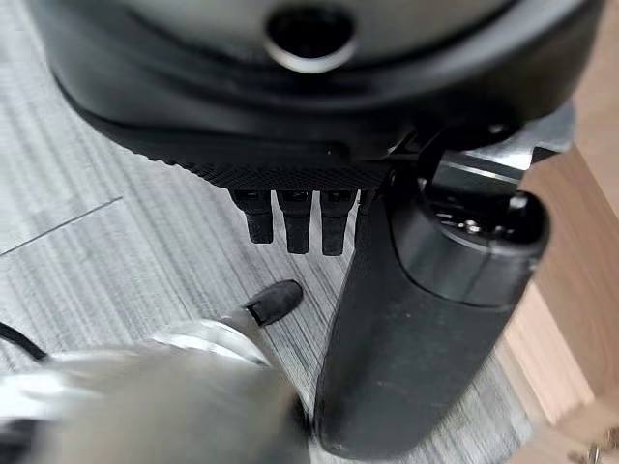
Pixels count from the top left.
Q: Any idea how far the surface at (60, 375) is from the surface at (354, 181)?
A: about 5.8 inches
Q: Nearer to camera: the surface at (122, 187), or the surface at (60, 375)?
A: the surface at (60, 375)
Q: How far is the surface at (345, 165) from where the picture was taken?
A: about 2.7 inches
